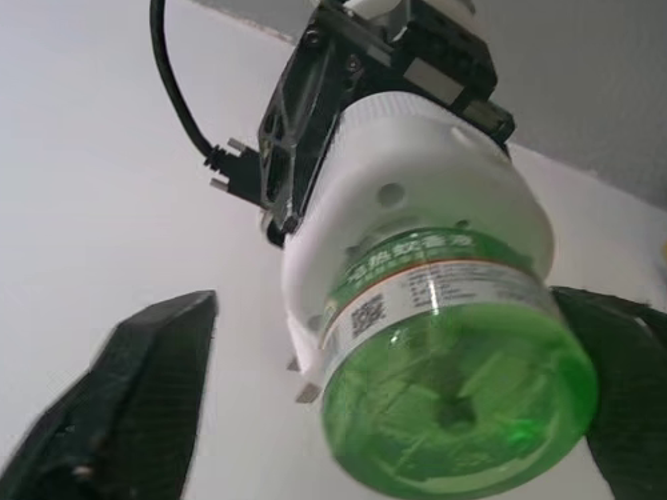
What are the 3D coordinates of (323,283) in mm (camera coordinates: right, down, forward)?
(-2, 7, 111)

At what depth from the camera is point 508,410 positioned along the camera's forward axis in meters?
0.09

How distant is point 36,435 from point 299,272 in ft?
0.19

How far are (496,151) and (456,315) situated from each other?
0.171ft

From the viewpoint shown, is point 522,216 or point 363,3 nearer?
point 522,216

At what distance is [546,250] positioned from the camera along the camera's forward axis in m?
0.11

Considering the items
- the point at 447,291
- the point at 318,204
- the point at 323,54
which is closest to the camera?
the point at 447,291

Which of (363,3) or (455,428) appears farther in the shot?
(363,3)

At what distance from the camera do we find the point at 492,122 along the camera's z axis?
16.0 centimetres

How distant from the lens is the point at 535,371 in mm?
81

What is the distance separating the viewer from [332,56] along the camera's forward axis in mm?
146

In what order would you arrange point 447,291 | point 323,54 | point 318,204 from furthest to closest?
point 323,54, point 318,204, point 447,291

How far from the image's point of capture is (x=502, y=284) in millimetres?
80

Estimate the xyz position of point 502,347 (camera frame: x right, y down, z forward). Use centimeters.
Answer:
(2.6, 1.5, 7.9)

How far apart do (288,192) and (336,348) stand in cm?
5.0

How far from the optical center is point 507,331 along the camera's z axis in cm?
7.7

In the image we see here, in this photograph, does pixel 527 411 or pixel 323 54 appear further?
pixel 323 54

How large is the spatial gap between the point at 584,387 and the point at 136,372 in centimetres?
6.6

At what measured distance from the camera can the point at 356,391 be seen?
8.3 centimetres

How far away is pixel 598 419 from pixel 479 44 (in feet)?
0.39

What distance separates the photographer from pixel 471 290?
0.08 m

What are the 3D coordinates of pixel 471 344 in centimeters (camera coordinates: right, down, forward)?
(2.1, 1.4, 7.8)

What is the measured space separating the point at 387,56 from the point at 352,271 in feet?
0.26
